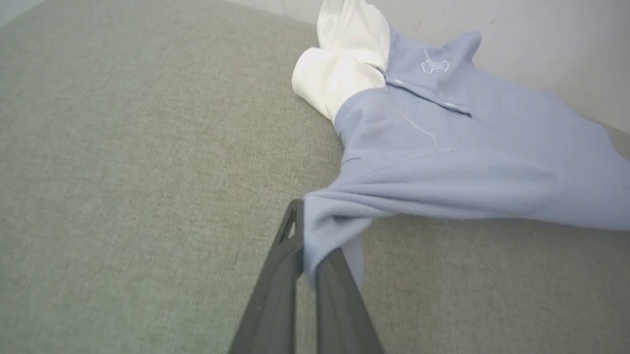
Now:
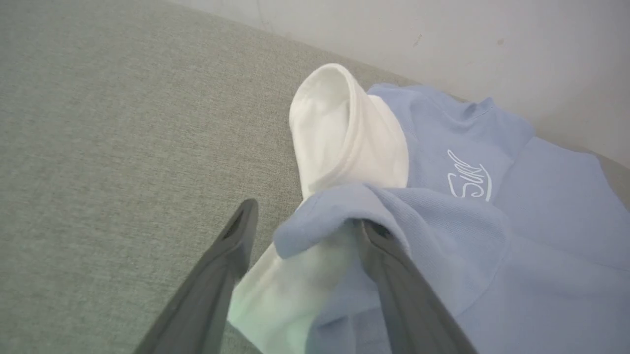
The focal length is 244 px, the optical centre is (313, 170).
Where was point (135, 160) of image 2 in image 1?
[206, 81]
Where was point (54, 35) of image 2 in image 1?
[138, 13]
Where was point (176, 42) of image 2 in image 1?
[225, 19]
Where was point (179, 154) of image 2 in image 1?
[235, 80]
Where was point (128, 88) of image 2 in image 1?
[195, 44]
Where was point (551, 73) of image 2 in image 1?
[547, 44]
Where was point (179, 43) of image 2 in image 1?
[227, 19]
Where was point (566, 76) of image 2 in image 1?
[562, 46]
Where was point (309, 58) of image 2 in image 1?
hidden
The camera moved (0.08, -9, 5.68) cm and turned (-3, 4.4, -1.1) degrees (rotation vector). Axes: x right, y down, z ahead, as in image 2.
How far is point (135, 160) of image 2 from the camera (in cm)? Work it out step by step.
In image 1: (206, 81)
Lens distortion: small
Corrected for the turn = (206, 81) rotated by (3, -4.4, 1.1) degrees = (182, 60)
Parallax in y = 60 - 160 = -100 px
Pixels from centre = 60 - 170 = -110 px
Depth = (focal length · move down - pixels from centre · move ahead) / parallax = (244 · (-9) - (-110) · 5.68) / (-100) = (-2196 - (-624.8)) / (-100) = -1571.2 / (-100) = 15.7 cm
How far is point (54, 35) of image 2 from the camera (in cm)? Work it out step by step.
In image 1: (138, 13)
Lens distortion: too large to triangulate
Depth ≈ 20.2 cm
